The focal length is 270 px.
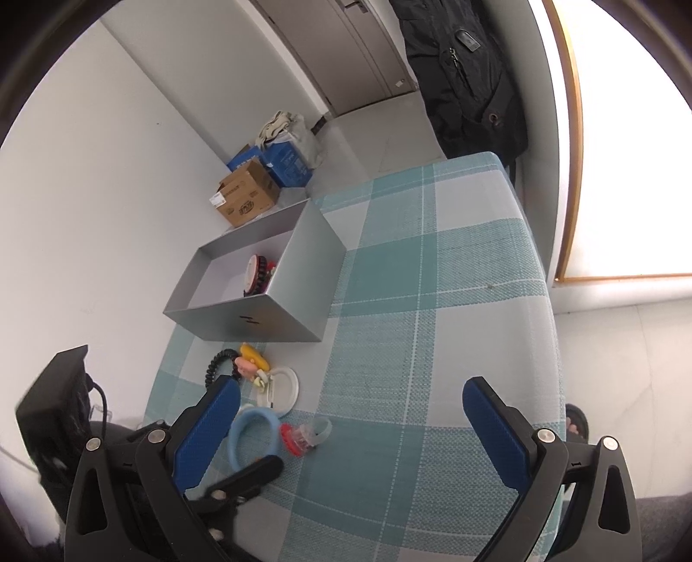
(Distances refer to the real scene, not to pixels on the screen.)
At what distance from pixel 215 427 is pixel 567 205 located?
1.405 ft

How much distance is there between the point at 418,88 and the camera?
1689mm

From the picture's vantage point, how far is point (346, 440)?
14.4 centimetres

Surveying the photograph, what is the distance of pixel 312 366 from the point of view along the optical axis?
0.188m

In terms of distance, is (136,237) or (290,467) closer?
(290,467)

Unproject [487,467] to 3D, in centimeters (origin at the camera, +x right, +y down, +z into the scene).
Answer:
(6.6, 8.3, 10.0)

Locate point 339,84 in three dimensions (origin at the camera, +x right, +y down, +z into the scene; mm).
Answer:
(-118, -1957, 1825)

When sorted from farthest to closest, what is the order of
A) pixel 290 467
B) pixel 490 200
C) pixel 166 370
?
pixel 166 370 → pixel 490 200 → pixel 290 467

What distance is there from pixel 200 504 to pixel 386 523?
0.099 metres

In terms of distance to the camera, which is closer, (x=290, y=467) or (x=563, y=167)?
(x=290, y=467)

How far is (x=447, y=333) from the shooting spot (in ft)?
0.502

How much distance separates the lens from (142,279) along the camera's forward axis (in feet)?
2.785

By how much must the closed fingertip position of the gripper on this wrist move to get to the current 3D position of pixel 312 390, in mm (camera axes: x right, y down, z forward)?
(-29, 26, 47)

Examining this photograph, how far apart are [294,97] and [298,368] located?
239.6cm

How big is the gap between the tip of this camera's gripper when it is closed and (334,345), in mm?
61

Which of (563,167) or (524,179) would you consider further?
(524,179)

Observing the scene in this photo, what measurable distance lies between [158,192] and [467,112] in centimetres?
120.2

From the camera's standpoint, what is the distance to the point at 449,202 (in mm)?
215

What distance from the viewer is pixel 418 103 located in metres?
1.529

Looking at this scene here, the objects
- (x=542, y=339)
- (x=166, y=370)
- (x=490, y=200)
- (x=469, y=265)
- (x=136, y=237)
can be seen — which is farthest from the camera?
(x=136, y=237)

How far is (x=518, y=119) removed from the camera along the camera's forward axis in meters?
0.287

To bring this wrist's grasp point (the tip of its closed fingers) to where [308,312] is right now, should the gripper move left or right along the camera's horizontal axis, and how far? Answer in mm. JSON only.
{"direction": "left", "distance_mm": 33}

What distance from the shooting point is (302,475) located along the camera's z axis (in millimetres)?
142

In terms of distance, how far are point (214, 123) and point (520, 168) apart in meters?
1.516

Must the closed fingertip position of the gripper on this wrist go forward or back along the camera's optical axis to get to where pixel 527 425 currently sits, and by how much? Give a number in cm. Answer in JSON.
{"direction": "back", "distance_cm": 6.3}

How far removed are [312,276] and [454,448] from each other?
148 mm

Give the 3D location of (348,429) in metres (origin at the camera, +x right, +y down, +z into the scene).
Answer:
(-0.003, 0.078, 0.148)
